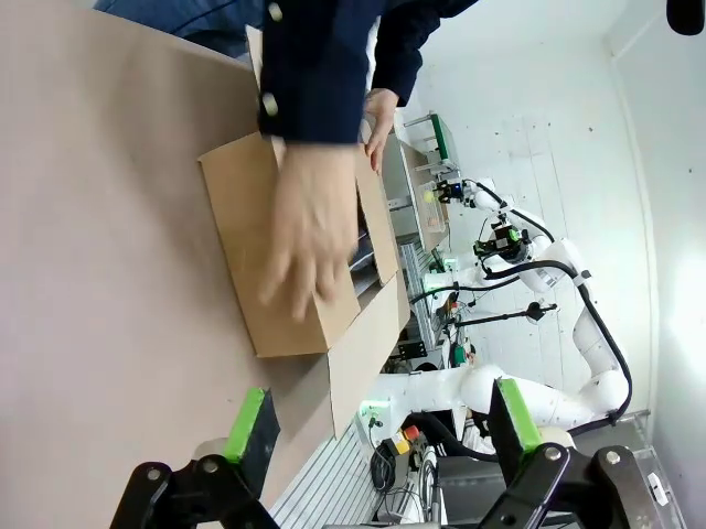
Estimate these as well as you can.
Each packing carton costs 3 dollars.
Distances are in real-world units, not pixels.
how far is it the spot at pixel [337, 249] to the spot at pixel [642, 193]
333.0 cm.
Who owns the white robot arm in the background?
The photo can't show who owns the robot arm.
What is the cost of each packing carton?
3 dollars
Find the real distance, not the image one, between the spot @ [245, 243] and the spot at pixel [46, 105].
26.0 cm.
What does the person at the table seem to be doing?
The person seems to be opening or closing the flaps of a cardboard box.
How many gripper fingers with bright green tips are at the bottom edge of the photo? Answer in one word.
Two
